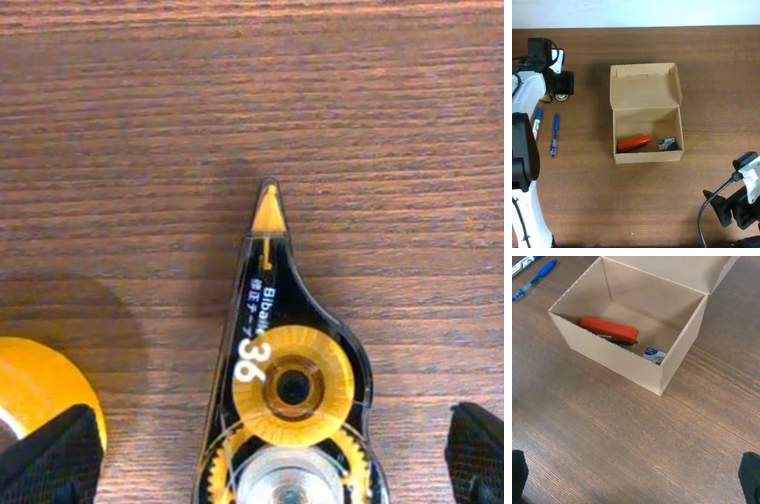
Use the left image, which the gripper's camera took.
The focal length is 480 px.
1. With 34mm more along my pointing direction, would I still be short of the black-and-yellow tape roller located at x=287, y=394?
no
